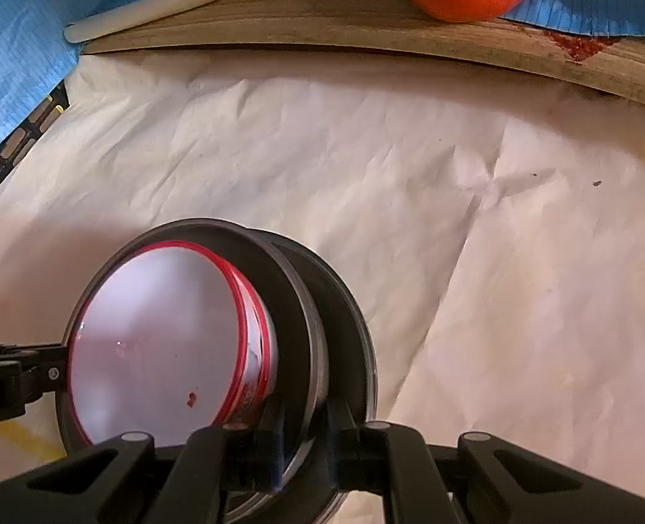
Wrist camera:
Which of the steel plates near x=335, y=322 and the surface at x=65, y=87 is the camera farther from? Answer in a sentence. Depth comparison of the steel plates near x=335, y=322 and the surface at x=65, y=87: the farther is the surface at x=65, y=87.
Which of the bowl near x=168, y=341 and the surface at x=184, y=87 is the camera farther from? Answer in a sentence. Depth comparison of the bowl near x=168, y=341 and the surface at x=184, y=87: the farther is the surface at x=184, y=87.
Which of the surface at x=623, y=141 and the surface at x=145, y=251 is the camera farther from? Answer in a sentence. Depth comparison of the surface at x=623, y=141 and the surface at x=145, y=251: the farther is the surface at x=623, y=141.
